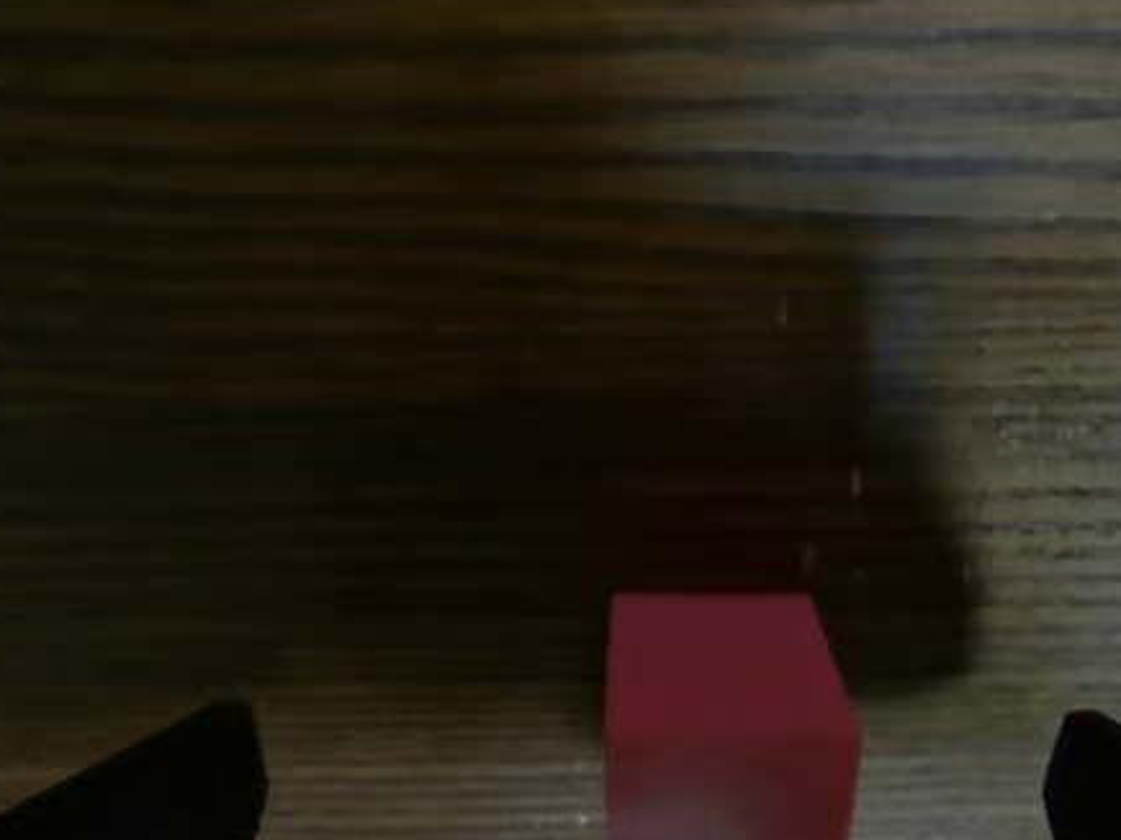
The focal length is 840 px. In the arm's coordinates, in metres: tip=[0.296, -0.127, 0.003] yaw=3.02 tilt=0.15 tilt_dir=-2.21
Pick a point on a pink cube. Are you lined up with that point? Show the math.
Pink cube: at (726, 741)
Going straight down, the gripper lands at: (647, 759)
Error right in the image ≈ 0.008 m
Error up in the image ≈ 0.012 m
Image right, in the arm's axes = (cos(yaw), sin(yaw)) = (cos(3.02), sin(3.02)) = (-0.993, 0.121)
Image up, in the arm's axes = (-sin(yaw), cos(yaw)) = (-0.121, -0.993)
Move = error right · image right + error up · image up = 0.008 · (-0.993, 0.121) + 0.012 · (-0.121, -0.993) = (-0.009, -0.011) m
Target = tip + move = (0.296, -0.127) + (-0.009, -0.011) = (0.287, -0.138) m
Distance to move = √((-0.009)² + (-0.011)²) = 0.014 m
Lined up (within 0.02 m)? 0.014 < 0.02, so yes
